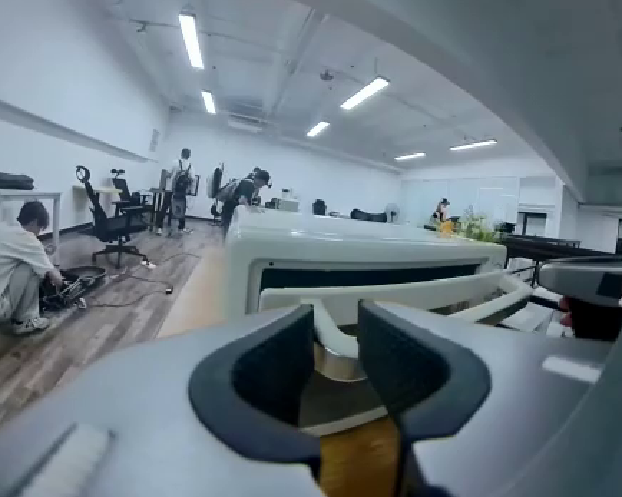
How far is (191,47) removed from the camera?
6.418 feet

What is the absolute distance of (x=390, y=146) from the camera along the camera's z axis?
4977 mm

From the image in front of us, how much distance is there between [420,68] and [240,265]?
397.7 centimetres

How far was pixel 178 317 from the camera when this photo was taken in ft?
1.533

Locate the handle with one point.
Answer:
(429, 298)

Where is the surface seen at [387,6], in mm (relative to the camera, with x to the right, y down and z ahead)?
(399, -1335, 676)

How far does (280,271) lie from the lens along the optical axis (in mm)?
174

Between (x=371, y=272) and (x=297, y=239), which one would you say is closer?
(x=297, y=239)

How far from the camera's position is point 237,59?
2897 millimetres

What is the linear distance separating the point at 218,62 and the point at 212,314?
4.613 m

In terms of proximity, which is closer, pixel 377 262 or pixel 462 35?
pixel 377 262

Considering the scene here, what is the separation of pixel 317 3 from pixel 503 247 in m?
1.460

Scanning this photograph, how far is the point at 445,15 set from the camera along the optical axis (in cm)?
73.8

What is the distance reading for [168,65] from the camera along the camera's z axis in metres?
2.760

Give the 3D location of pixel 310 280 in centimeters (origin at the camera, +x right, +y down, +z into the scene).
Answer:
(-0.1, 2.8, 19.1)

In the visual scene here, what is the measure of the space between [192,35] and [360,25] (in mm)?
2346

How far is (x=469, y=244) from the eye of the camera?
256mm

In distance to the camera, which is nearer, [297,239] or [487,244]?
[297,239]

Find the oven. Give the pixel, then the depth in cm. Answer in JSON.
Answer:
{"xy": [357, 252], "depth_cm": 18.5}
